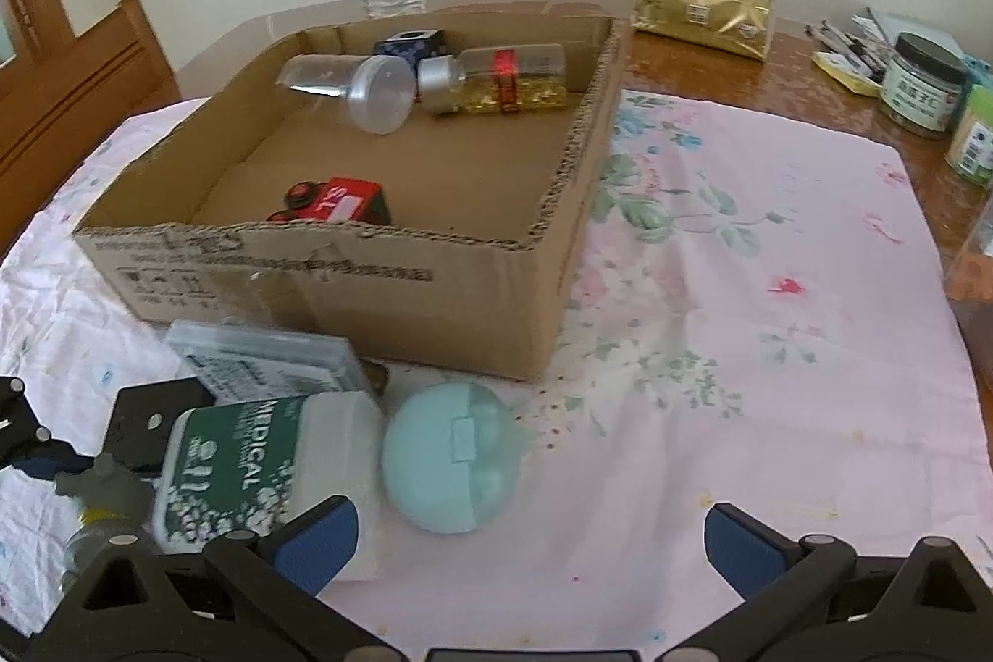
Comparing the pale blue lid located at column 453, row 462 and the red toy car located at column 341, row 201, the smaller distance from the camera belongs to the pale blue lid.
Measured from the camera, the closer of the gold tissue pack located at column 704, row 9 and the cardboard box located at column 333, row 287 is the cardboard box.
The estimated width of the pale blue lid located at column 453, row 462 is 50 millimetres.
